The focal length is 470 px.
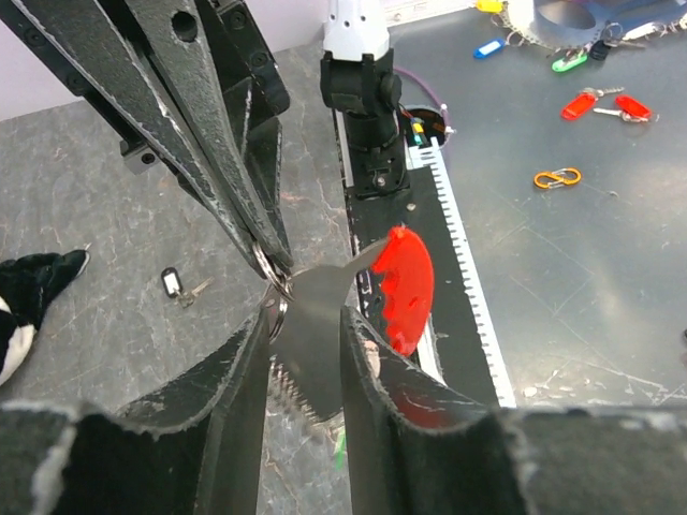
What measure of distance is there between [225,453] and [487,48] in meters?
0.750

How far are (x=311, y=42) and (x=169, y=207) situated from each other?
1.292ft

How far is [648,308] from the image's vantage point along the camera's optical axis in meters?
0.470

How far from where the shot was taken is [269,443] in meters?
0.457

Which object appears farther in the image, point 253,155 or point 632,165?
point 632,165

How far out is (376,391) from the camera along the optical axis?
0.273 feet

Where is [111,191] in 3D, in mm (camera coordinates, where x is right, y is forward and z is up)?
(-355, 681, 101)

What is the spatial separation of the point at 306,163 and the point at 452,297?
0.922 feet

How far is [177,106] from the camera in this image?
0.142 metres

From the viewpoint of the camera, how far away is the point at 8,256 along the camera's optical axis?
2.126ft

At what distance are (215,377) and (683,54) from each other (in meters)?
0.779

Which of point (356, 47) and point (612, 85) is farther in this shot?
point (612, 85)

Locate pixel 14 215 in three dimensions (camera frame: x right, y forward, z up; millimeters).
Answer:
(-522, 693, 67)

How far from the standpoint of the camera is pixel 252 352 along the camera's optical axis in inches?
4.13

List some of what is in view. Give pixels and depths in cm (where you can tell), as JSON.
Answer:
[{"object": "black-tagged key", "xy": [172, 283], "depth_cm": 56.8}, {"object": "thin silvery keyring", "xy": [278, 288]}, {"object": "silver key blade", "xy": [319, 322]}]

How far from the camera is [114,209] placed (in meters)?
0.662

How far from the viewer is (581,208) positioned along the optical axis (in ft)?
1.774

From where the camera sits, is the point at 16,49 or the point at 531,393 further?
the point at 16,49
